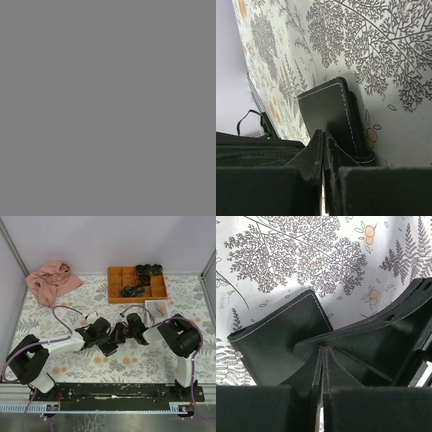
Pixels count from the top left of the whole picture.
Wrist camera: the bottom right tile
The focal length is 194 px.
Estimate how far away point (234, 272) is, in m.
0.14
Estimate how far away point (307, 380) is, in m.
0.08
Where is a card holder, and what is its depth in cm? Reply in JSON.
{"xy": [274, 335], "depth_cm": 16.0}
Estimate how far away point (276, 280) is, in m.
0.16
